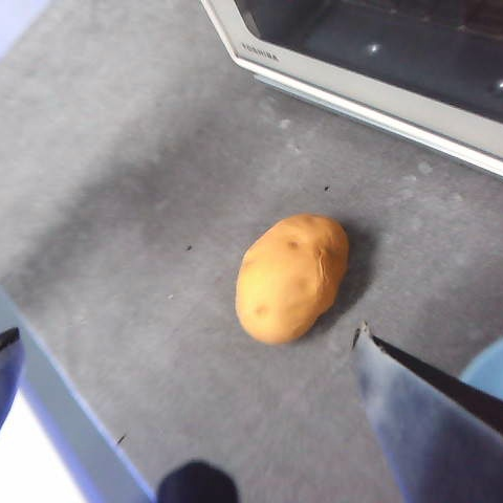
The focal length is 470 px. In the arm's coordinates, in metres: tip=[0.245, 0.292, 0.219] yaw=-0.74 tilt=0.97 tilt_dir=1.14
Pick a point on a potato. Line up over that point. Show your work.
Potato: pixel (291, 271)
Where the gripper would land: (320, 445)
Gap right in the picture ≈ 0.006 m (as if seen from straight overhead; perspective puts the point's pixel left of the landing spot)
Gap up in the picture ≈ 0.093 m
Picture right, in the arm's axes = (cos(yaw), sin(yaw)) = (cos(-0.74), sin(-0.74)) = (0.738, -0.674)
Picture up, in the arm's axes = (-sin(yaw), cos(yaw)) = (0.674, 0.738)
Move = gap right × picture right + gap up × picture up = 0.006 × (0.738, -0.674) + 0.093 × (0.674, 0.738) = (0.067, 0.065) m
Target = tip + move = (0.245, 0.292) + (0.067, 0.065) = (0.312, 0.357) m
Length of the move = √(0.067² + 0.065²) = 0.093 m
Lined up before moving (within 0.02 m)? 0.093 ≥ 0.02, so no
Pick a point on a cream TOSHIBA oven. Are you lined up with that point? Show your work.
Cream TOSHIBA oven: pixel (422, 70)
Where the gripper would land: (320, 445)
Gap right in the picture ≈ 0.100 m
Gap up in the picture ≈ 0.182 m
Picture right, in the arm's axes = (cos(yaw), sin(yaw)) = (cos(-0.74), sin(-0.74)) = (0.738, -0.674)
Picture up, in the arm's axes = (-sin(yaw), cos(yaw)) = (0.674, 0.738)
Move = gap right × picture right + gap up × picture up = 0.100 × (0.738, -0.674) + 0.182 × (0.674, 0.738) = (0.196, 0.067) m
Target = tip + move = (0.245, 0.292) + (0.196, 0.067) = (0.441, 0.359) m
Length of the move = √(0.196² + 0.067²) = 0.207 m
Lined up (within 0.02 m)? 0.207 ≥ 0.02, so no
